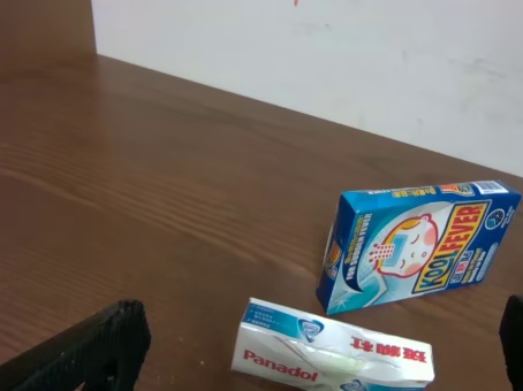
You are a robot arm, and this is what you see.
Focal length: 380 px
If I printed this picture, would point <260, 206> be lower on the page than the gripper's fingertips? no
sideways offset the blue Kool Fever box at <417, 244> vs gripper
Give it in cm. right 8.1
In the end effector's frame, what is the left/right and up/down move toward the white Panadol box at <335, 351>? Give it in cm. right 1.3 and down 11.3
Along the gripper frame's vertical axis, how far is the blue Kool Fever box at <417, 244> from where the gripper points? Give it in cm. down 10.1
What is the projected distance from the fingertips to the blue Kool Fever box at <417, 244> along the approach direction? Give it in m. 0.176
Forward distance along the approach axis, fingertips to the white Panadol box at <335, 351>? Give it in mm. 84
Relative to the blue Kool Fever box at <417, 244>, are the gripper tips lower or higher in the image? lower
